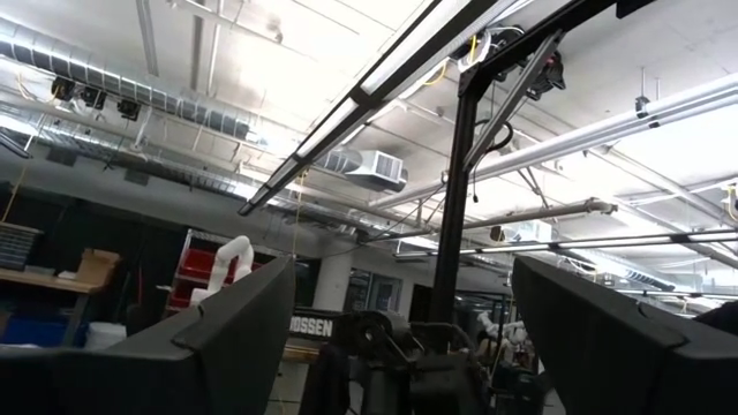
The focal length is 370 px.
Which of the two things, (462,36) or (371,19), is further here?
(371,19)

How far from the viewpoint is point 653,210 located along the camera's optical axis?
4067 mm

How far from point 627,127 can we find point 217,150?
14.968 feet

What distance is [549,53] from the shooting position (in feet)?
2.234

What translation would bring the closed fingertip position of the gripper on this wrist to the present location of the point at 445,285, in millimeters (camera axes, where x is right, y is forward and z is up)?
(138, 636, -129)

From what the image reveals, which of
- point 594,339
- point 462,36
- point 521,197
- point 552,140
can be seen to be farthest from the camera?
point 521,197

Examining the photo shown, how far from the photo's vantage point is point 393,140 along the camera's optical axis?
14.115 feet

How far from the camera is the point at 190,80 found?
3881 millimetres

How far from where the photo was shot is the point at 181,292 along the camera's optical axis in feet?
13.802

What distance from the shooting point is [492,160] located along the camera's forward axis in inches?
142.65

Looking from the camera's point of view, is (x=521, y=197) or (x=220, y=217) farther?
(x=220, y=217)

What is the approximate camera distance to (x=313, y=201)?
5.702 meters

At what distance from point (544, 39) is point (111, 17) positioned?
3914 mm

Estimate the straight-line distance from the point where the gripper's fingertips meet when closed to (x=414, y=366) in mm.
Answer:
335

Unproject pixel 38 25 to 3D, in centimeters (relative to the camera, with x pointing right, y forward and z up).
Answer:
(-315.9, 351.5, 175.6)

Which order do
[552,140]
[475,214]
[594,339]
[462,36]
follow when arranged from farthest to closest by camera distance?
[475,214] > [552,140] > [462,36] > [594,339]

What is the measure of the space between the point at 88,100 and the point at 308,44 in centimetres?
290.4

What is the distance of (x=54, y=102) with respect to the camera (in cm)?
417.7

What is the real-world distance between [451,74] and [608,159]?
5.614 ft

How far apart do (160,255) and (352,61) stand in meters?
3.423

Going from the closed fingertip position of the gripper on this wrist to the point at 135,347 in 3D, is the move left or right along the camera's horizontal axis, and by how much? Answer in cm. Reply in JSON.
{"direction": "left", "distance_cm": 4.7}

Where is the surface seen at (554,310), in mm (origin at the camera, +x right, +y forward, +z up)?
(42, 86, -23)

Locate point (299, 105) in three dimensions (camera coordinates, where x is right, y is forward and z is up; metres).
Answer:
(-0.744, 3.842, 1.086)

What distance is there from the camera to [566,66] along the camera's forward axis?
2.609 meters

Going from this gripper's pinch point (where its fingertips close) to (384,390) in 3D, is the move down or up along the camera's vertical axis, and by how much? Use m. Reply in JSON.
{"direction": "down", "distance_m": 0.176}

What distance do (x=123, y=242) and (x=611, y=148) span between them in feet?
17.711

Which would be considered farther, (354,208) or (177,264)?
(354,208)
